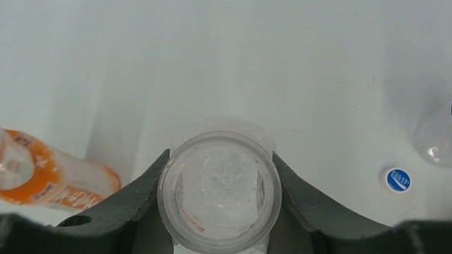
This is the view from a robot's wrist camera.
Q: Panning which way, left or right, would carry the orange-labelled bottle at (12, 165) out of view before it ever reaches the centre?
A: right
Q: Which way should a virtual pan shift the view, left or right, so that the orange-labelled bottle at (12, 165) drifts toward the centre?
A: left
